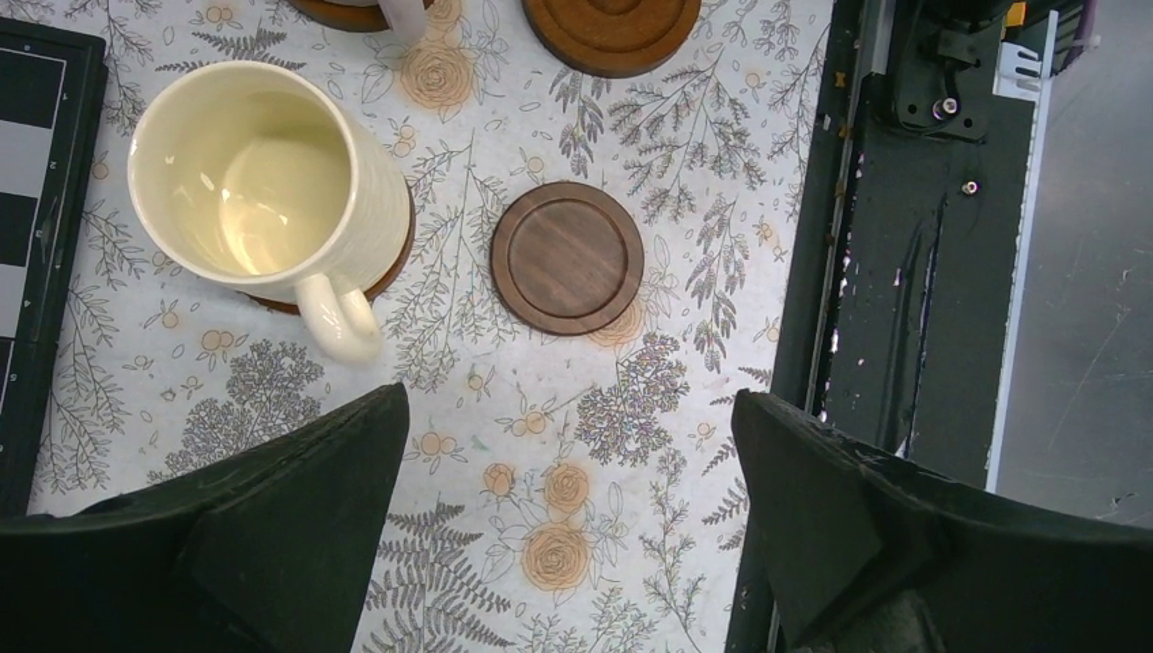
If the goal is to get the white mug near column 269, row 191 farther from the photo's vertical midline, should I tap its left or right side? right
If the white mug were pushed to the right in the image, would it end up nearer the photo's centre? yes
